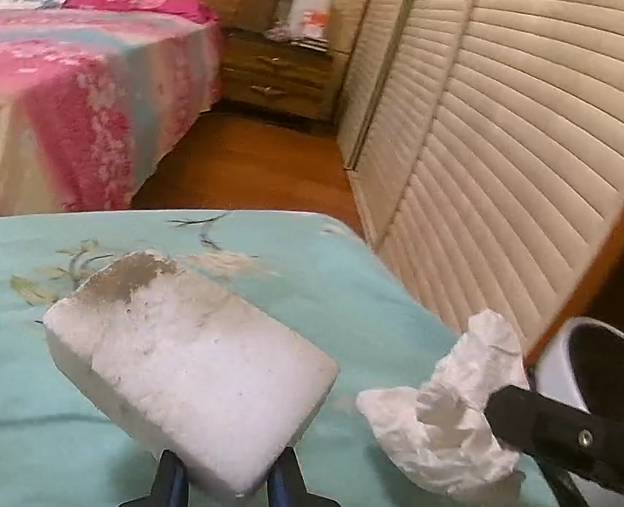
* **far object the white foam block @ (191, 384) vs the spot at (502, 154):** The spot at (502, 154)
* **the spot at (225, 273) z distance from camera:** 0.226 m
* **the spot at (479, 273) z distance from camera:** 0.685 m
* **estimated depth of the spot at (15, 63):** 0.491 m
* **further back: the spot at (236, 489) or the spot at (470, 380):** The spot at (470, 380)
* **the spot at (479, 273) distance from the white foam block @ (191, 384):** 0.646 m
